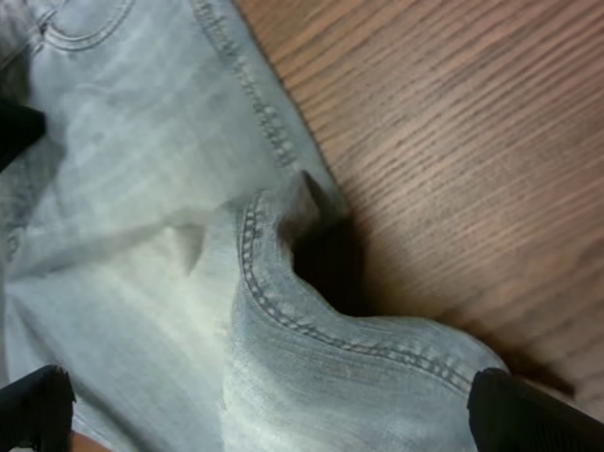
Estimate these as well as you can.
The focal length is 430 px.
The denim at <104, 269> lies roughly 22.7 centimetres from the fingertips.
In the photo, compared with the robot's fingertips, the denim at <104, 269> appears higher.
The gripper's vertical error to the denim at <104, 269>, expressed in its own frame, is 7.2 centimetres down.
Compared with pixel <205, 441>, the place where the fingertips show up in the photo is higher.
